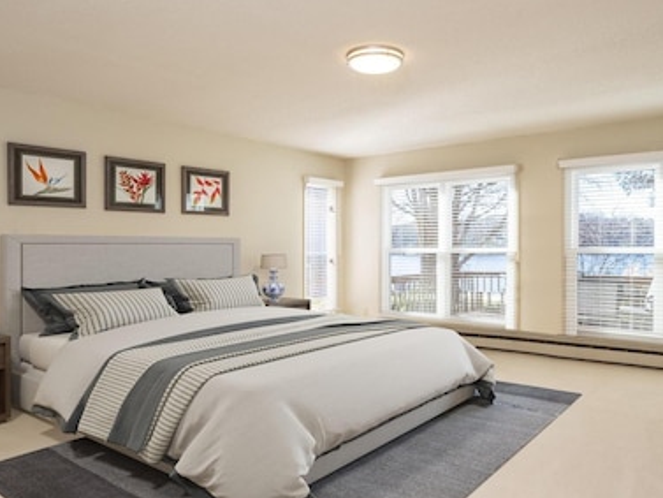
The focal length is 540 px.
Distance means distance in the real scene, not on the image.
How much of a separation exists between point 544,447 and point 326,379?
143cm

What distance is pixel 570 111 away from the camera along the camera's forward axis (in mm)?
4753

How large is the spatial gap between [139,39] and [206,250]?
2516 millimetres

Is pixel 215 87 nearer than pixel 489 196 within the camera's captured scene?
Yes

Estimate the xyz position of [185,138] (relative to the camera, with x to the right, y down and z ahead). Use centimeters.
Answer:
(-140, -106, 545)

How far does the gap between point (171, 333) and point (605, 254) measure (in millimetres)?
4176

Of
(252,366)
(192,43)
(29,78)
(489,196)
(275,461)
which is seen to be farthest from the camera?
(489,196)

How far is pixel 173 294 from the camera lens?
4.69 meters

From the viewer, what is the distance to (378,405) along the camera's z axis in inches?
114

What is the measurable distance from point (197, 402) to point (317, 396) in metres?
0.55

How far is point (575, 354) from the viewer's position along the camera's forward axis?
5.36 metres

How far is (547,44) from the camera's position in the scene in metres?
3.22

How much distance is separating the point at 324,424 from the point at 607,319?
3.92m

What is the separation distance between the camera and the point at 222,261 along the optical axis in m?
5.60

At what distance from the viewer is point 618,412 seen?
367 centimetres

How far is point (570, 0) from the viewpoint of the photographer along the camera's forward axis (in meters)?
2.66

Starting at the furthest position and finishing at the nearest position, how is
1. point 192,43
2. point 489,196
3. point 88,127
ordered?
point 489,196
point 88,127
point 192,43

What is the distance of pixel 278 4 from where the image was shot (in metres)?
2.76

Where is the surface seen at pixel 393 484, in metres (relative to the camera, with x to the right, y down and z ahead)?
(0.31, 1.18, 2.61)

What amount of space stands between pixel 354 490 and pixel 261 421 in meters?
0.67

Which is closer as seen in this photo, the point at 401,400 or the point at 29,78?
the point at 401,400

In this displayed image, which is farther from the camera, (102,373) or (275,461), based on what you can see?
(102,373)

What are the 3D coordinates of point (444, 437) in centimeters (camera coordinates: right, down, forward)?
(70, 117, 325)
